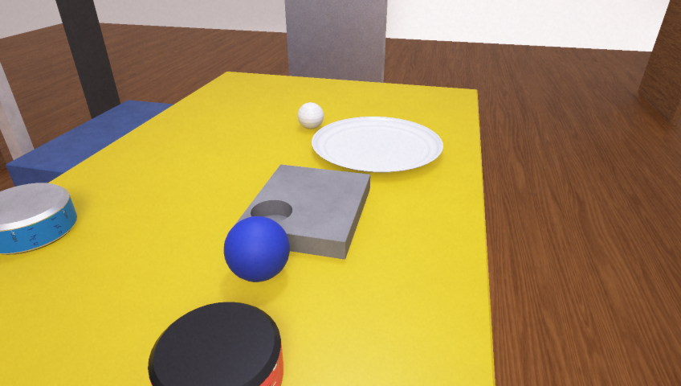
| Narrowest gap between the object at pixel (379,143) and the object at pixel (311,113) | 1.3 centimeters |
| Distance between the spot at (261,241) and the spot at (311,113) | 33.5 centimeters |
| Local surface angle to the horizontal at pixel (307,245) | 90° |
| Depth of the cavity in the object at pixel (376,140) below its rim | 1.0 centimeters |
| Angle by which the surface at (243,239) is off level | 37° |
